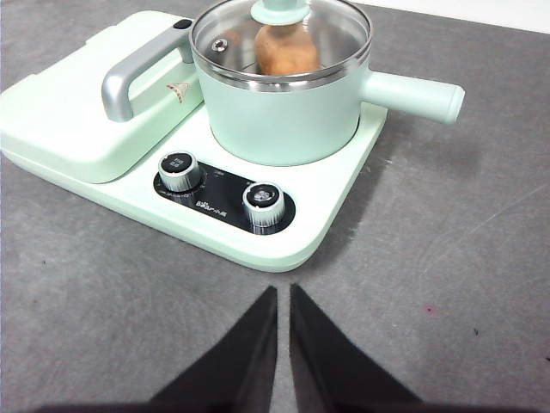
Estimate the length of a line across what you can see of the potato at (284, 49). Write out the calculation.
Real size ~ 5.4 cm
Edge pixels: (255, 52), (315, 46)
Apparent size = sqrt((315 - 255)**2 + (52 - 46)**2) = 60 px
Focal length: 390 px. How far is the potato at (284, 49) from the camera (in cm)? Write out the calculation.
Depth = focal length * real size / apparent size = 390 * 5.4 / 60 = 35.1 cm
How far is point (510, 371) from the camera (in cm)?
28.6
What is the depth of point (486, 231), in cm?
36.7
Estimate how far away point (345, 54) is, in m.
0.37
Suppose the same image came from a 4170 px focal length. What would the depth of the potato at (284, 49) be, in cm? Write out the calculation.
Depth = focal length * real size / apparent size = 4170 * 5.4 / 60 = 375.3 cm
